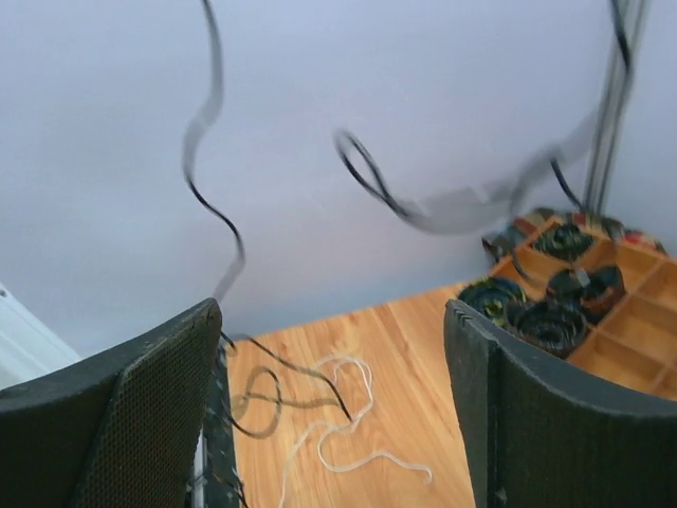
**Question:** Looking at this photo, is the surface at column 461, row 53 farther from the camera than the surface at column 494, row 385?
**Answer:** Yes.

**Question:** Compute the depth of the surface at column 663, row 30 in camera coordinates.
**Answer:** ~629 mm.

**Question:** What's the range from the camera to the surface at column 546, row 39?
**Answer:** ~658 mm.

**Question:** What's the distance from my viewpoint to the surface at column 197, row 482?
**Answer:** ~522 mm.

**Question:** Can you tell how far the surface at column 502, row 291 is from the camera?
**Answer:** ~644 mm.

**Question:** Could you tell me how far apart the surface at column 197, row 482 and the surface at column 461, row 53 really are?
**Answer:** ~651 mm.

